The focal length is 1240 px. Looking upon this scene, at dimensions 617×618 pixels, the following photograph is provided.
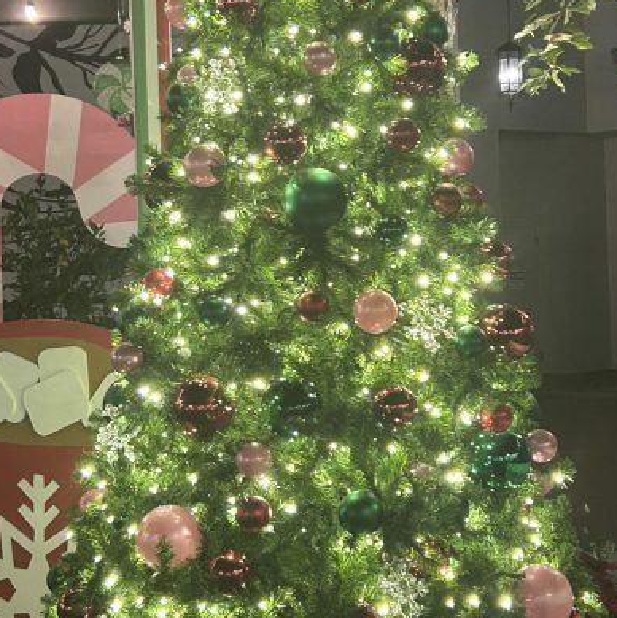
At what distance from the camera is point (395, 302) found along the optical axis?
2.48 meters

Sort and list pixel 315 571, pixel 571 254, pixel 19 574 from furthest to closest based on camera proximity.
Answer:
1. pixel 571 254
2. pixel 19 574
3. pixel 315 571

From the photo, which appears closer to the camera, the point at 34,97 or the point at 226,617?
the point at 226,617

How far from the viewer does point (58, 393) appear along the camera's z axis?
3.59 meters

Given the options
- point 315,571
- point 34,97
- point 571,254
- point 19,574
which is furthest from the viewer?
point 571,254

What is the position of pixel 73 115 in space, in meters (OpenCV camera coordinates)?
(-0.92, -0.76, 4.84)

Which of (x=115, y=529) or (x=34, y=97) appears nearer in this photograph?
(x=115, y=529)

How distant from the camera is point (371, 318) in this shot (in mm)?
2433

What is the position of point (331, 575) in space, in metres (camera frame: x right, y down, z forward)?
(0.04, 0.52, 2.44)

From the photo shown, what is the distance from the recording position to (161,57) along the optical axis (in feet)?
13.6

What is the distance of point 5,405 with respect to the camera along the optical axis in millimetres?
3621

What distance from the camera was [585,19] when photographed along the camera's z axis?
14307 mm

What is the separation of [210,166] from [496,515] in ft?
3.06

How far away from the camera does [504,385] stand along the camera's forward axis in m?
2.64

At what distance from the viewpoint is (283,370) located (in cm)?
253

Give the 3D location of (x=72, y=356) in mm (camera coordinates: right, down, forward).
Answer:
(-686, 138, 3611)

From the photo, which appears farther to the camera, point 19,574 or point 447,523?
point 19,574

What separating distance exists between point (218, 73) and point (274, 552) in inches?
40.5

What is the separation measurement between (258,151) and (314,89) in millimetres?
176

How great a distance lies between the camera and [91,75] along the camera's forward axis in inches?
307

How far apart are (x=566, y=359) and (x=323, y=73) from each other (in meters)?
12.8

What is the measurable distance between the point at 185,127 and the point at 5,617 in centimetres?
164

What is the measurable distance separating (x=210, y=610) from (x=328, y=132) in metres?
1.01
